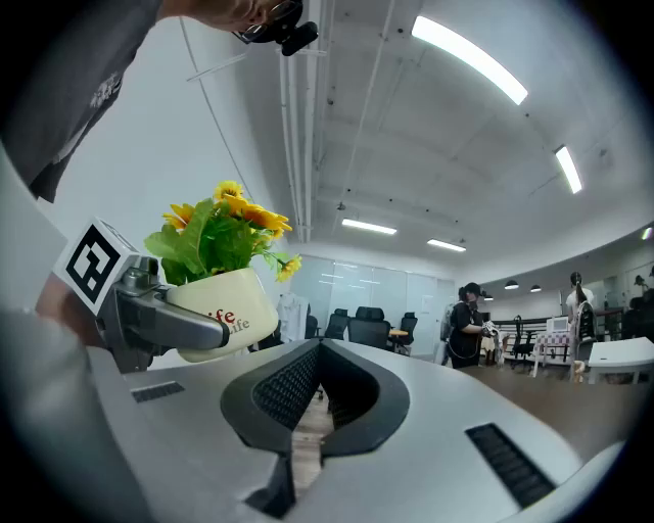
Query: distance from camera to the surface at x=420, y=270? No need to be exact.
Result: About 4.42 meters.
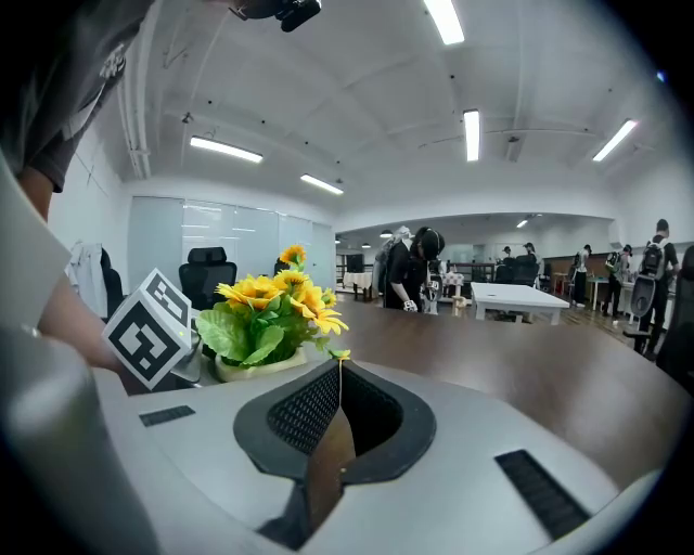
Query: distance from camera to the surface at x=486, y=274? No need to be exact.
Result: About 3.71 meters.
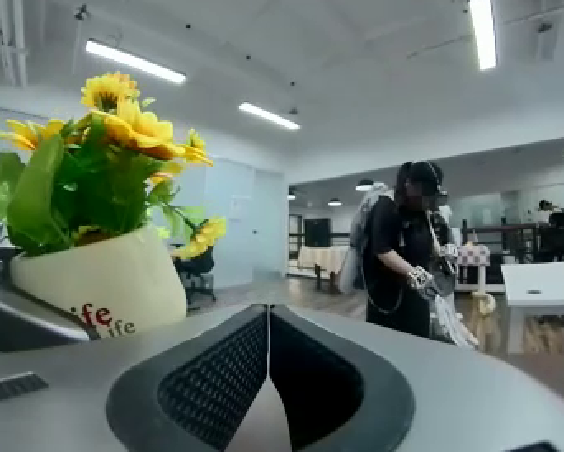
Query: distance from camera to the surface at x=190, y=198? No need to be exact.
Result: About 4.12 meters.
